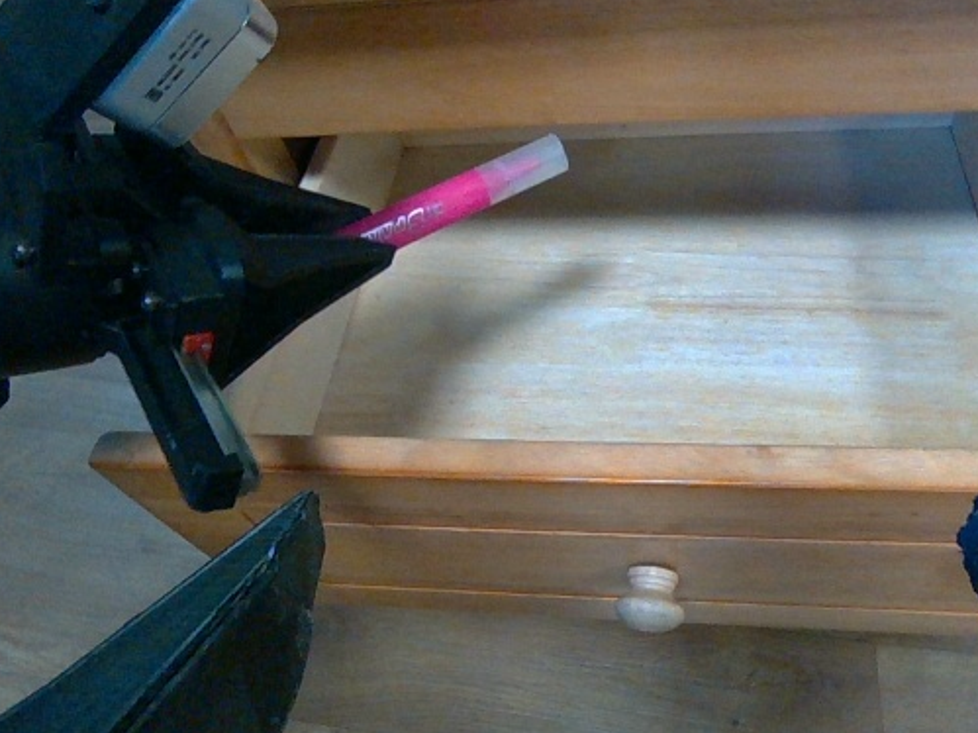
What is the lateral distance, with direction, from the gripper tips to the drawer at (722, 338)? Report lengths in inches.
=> right by 2.7 in
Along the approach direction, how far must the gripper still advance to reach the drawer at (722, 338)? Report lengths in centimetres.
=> ~25.8 cm
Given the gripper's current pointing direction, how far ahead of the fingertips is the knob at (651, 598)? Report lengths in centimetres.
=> ~11.3 cm
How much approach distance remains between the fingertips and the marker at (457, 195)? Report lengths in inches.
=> ~8.1 in
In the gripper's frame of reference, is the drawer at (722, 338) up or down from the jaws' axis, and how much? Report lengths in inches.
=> down by 4.9 in
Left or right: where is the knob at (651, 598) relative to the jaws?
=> right
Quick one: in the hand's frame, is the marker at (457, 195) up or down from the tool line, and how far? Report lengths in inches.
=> down by 1.3 in
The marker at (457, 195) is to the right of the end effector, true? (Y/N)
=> N
